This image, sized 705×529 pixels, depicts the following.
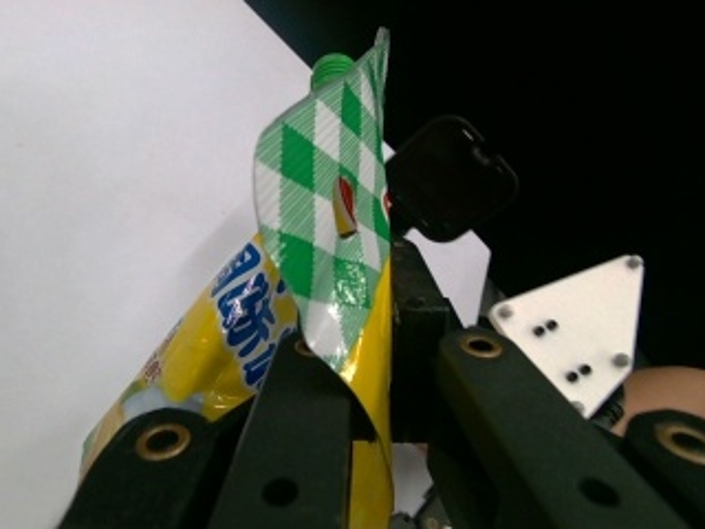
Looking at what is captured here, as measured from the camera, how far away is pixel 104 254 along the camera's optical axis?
0.899 ft

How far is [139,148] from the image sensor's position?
32.5 cm

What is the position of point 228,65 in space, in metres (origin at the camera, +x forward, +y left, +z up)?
(0.429, 0.114, 0.182)

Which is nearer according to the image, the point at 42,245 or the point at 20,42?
the point at 42,245

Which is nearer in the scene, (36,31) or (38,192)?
(38,192)

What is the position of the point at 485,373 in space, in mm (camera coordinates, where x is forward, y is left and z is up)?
(71, -19, -16)

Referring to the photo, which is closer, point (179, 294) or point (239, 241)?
point (179, 294)

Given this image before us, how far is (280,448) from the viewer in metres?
0.056

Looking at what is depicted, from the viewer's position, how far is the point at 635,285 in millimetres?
211

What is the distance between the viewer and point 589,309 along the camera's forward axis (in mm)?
212

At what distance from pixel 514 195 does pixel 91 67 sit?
0.304 m

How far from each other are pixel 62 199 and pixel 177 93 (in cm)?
14.3

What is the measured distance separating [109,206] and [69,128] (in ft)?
0.193

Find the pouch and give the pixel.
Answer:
(327, 221)

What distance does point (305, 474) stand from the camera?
52mm

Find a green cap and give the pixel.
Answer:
(331,69)

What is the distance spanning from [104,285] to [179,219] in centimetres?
7.4

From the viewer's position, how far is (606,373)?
0.205 metres

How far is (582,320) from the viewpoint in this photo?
0.693 ft
